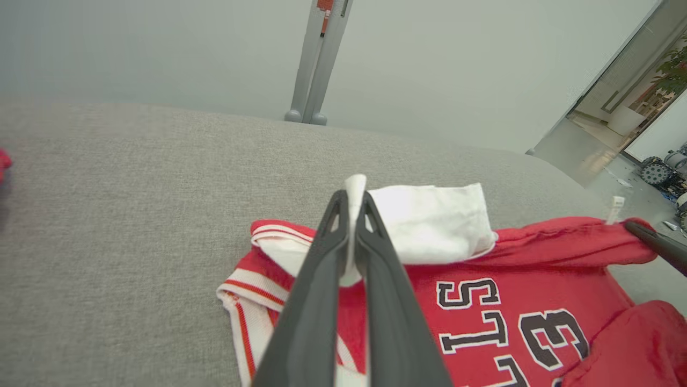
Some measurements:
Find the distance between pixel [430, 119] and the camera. Around 80.4 cm
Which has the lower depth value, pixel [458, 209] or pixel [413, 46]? Pixel [458, 209]
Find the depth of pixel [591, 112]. Around 351.5 cm
